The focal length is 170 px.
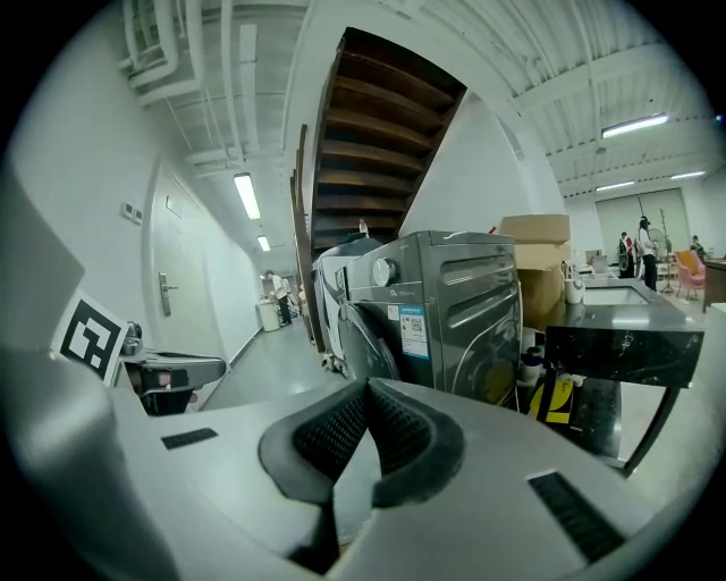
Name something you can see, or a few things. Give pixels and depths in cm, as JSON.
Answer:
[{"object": "machine", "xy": [437, 313], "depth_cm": 32.4}]

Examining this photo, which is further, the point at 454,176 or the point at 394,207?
the point at 394,207

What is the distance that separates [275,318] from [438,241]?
15.772 feet

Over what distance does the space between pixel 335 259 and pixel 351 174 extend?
112.7cm

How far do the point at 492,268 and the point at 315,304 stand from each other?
2.014 metres

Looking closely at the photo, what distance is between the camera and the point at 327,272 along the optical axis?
125.8cm

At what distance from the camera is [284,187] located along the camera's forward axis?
2.567 m

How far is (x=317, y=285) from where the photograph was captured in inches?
59.38

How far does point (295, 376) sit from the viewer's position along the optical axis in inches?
65.57

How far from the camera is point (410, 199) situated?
211.9cm

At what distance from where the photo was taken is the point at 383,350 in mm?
406

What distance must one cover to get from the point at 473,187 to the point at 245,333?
13.830ft

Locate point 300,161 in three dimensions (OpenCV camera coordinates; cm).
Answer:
(-74.1, -151.6, 160.2)

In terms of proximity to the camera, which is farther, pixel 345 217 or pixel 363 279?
pixel 345 217

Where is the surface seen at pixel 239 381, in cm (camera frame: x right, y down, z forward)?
(-145.9, 101.6, 161.6)

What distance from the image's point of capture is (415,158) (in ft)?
5.617

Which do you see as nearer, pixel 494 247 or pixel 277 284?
pixel 494 247

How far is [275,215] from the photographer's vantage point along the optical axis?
3377 mm
